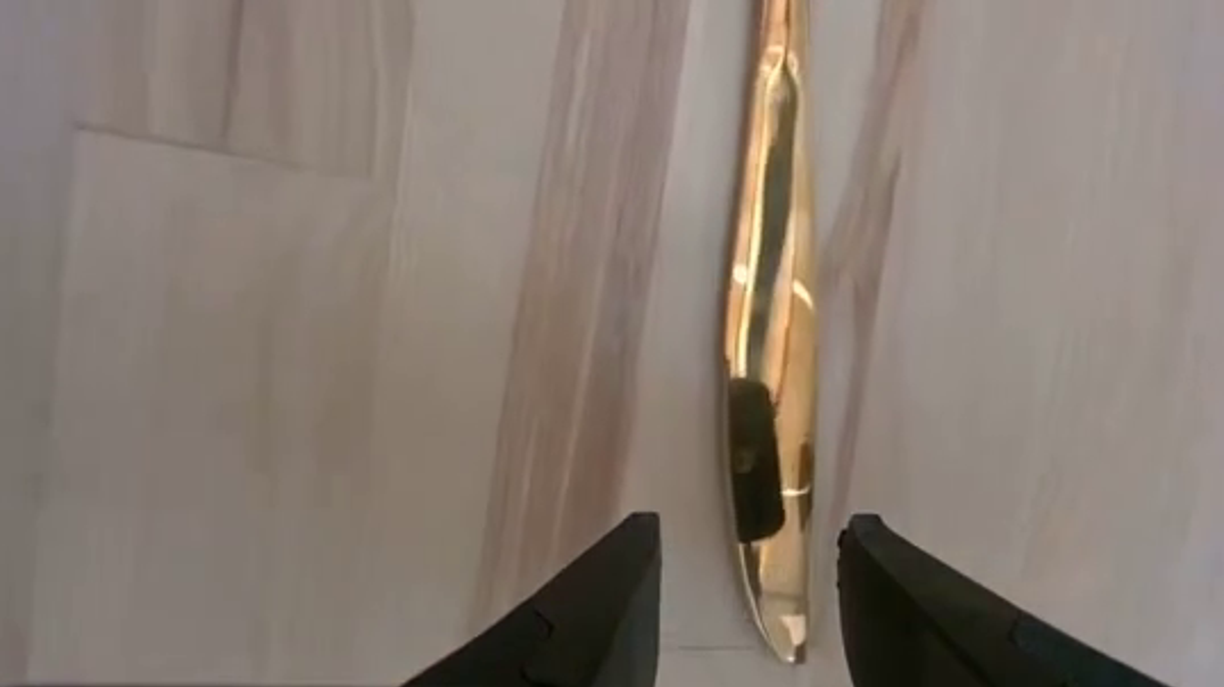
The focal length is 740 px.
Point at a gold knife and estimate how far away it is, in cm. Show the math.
Pixel: (772, 269)
Endpoints: (724, 330), (815, 330)
Span in pixels = 815 − 724 = 91 px
Physical span ≈ 1.9 cm
Distance = focal length × physical span / span in pixels = 740 × 1.9 / 91 = 15.5 cm
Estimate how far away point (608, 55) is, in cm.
13.2
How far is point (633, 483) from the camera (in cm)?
14.1
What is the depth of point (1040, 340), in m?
0.161
